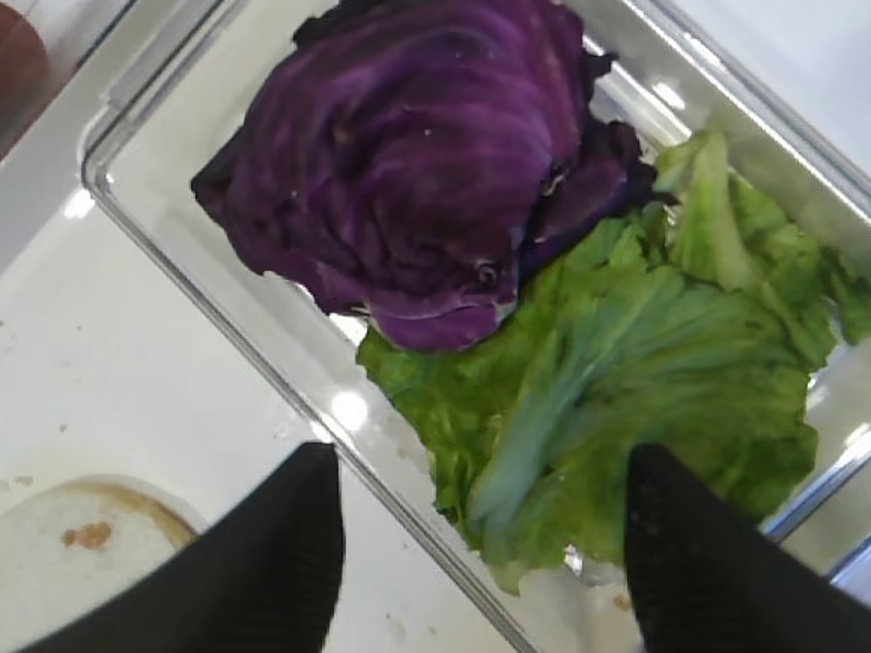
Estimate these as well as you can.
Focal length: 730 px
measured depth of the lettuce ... 7.6 in.
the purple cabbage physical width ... 4.2 in.
